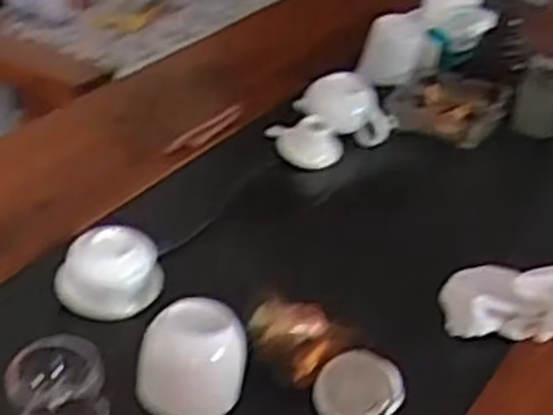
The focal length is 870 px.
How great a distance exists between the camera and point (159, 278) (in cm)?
75.2

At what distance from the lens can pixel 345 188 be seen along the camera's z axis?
3.178 feet

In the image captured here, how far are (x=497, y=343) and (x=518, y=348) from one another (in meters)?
0.02

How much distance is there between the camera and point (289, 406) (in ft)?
2.11

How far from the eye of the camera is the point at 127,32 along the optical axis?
5.134ft

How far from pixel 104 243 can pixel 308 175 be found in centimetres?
29.9

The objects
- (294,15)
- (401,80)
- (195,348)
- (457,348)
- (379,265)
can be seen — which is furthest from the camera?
(294,15)

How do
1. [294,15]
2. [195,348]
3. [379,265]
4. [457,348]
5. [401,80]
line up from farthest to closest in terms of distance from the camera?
[294,15] > [401,80] > [379,265] > [457,348] > [195,348]

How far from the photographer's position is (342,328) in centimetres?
71.1

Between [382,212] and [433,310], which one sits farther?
[382,212]

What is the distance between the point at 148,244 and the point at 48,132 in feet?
0.90

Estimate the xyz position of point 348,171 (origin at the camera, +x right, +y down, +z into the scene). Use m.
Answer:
(0.080, -0.040, 0.970)

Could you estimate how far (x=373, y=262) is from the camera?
0.94 meters

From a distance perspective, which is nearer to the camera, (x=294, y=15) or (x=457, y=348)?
(x=457, y=348)

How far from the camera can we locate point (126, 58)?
149.9 cm

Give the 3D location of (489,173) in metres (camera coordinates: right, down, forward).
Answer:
(0.244, -0.039, 0.995)

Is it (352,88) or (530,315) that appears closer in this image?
(530,315)

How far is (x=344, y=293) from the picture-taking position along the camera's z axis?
36.50 inches

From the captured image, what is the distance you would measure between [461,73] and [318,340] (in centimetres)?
55.1

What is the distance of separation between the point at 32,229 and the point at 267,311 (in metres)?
0.27

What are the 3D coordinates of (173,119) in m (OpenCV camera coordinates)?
(-0.123, -0.104, 1.043)

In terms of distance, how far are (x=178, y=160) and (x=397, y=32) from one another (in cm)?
34.3

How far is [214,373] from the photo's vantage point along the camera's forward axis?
24.63 inches
